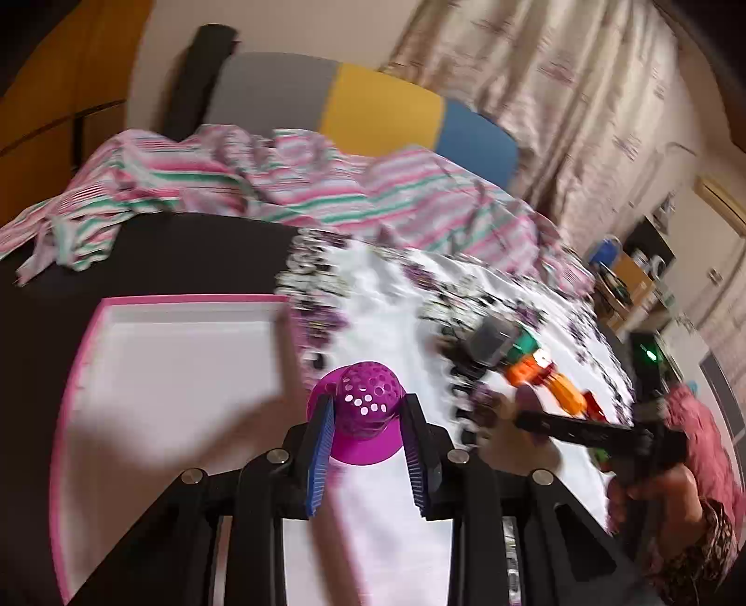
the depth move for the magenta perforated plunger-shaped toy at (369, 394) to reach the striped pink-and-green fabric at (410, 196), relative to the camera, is farther
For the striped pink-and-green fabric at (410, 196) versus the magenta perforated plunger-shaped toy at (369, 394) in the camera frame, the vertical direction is up.
